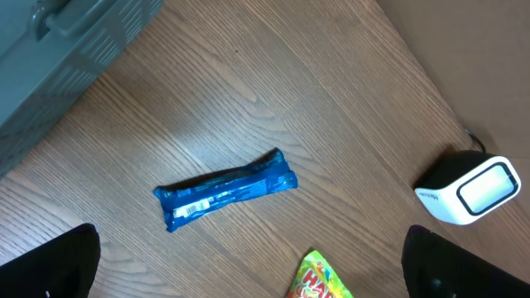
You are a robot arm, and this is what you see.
[request] What is the depth gap between the gripper fingertips and the blue wrapper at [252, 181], along the approach direction only (m)?
[reply] about 0.262m
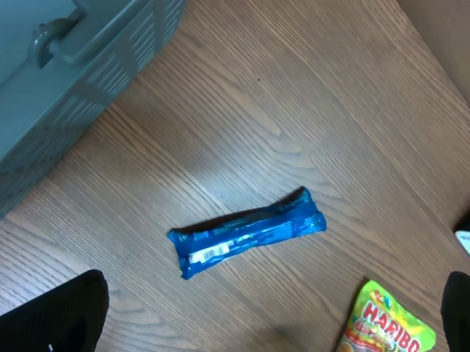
[request] What is the depth gap between the gripper fingertips and the blue wrapper, along the approach direction only (m)?
[reply] about 0.257m
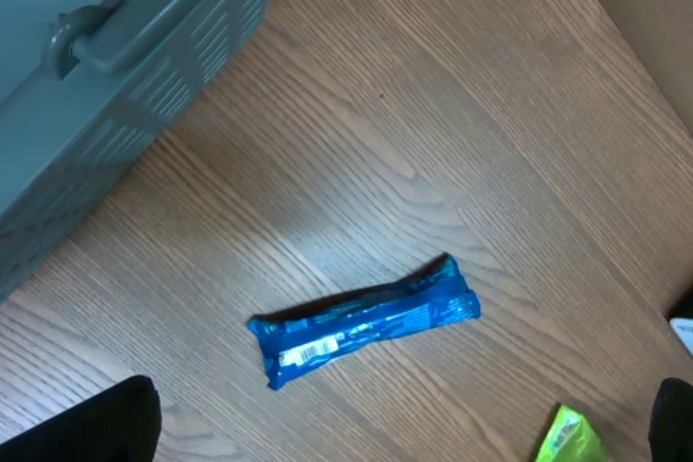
[request] What is the depth gap between the gripper fingertips and the blue wrapper, along the approach direction only (m)?
[reply] about 0.257m
